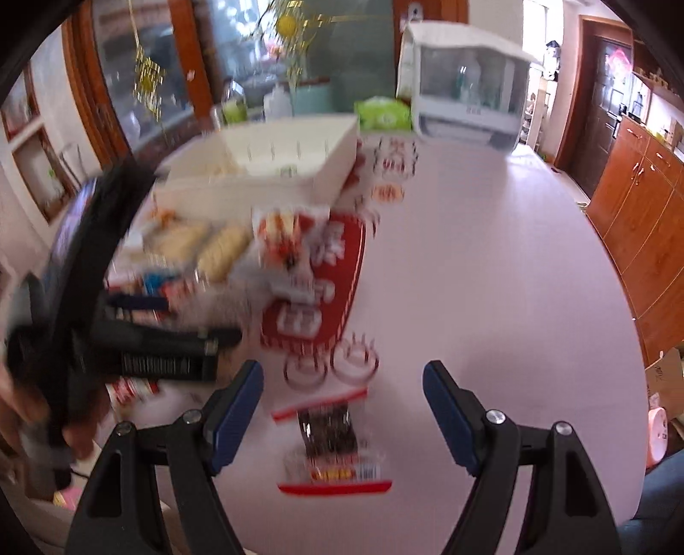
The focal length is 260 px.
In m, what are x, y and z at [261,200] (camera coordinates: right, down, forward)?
(-0.099, -0.114, 0.292)

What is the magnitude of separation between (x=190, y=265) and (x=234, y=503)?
25.8 centimetres

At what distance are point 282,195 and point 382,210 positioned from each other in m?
0.141

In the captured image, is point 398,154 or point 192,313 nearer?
point 192,313

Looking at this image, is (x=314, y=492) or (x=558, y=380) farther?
(x=558, y=380)

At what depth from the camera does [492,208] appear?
1.122 feet

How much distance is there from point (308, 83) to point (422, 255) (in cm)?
56.3

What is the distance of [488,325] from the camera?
0.232 m

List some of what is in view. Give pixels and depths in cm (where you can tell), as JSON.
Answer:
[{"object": "white appliance", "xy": [466, 81]}, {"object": "bin", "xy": [264, 179], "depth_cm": 26.2}]

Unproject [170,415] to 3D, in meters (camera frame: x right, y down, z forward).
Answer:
(-0.170, 0.120, 0.195)

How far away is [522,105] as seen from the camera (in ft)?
1.121

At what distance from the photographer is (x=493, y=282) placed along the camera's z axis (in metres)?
0.262

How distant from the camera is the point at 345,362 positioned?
22.3 centimetres

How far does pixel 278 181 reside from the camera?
26.1 centimetres

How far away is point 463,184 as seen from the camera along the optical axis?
0.384 meters

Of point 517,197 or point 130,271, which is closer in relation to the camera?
point 130,271

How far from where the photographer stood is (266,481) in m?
0.164

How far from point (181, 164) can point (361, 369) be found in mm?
466
